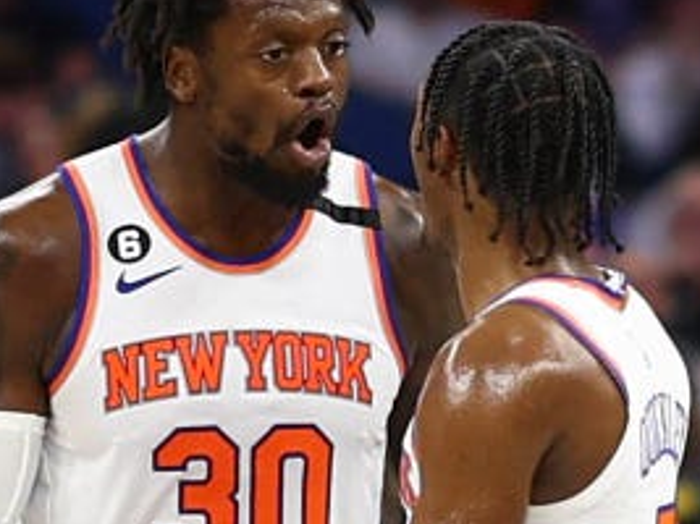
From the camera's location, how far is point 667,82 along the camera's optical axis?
930 inches

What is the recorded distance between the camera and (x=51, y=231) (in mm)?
9383

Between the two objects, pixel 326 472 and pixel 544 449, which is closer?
pixel 544 449

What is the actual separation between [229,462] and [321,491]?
0.65ft

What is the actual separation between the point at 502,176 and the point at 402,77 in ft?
49.8

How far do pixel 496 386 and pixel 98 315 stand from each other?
172 centimetres

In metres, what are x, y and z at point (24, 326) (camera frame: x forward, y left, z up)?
(9.28, 0.53, -0.10)

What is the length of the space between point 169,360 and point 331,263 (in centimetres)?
44

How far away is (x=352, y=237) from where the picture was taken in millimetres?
9723

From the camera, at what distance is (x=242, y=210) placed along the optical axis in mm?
9571

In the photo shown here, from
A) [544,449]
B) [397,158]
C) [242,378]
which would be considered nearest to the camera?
[544,449]

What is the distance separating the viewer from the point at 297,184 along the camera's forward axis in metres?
9.45

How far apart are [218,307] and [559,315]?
1623 mm

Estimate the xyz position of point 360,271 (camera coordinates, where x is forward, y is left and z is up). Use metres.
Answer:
(9.67, -0.02, -0.02)

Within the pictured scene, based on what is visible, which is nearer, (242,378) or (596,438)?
(596,438)

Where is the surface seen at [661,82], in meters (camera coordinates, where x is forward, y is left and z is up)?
(23.64, -1.30, 0.75)

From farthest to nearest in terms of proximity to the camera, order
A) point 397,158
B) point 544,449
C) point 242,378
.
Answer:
point 397,158
point 242,378
point 544,449

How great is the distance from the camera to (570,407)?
7.82 meters

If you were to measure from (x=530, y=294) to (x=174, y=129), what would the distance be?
175cm

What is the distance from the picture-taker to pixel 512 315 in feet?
25.9

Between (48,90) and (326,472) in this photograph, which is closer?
(326,472)

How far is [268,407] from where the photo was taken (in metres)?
9.36

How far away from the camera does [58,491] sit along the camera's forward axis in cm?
952
